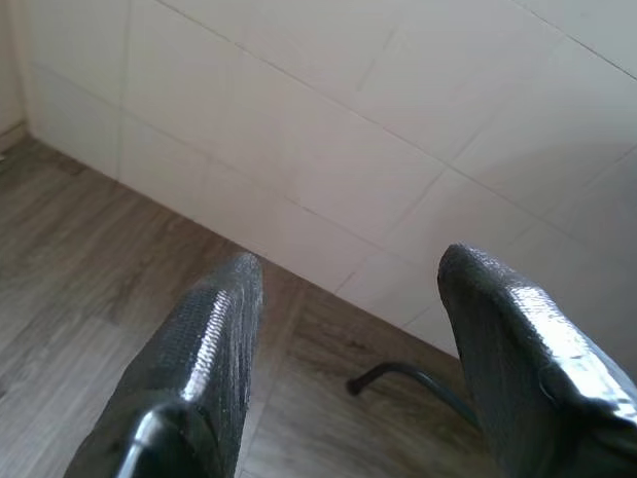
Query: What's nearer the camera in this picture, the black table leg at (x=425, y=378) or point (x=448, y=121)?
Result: Point (x=448, y=121), it seems.
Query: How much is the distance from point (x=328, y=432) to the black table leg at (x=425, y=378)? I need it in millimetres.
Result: Estimated: 222mm.
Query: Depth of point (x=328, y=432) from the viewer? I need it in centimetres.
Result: I'd estimate 80.9cm.
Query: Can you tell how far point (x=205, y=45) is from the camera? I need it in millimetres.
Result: That's 649mm.
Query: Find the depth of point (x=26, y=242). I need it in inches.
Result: Somewhere near 31.2in.
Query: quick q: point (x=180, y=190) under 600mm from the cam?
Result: No
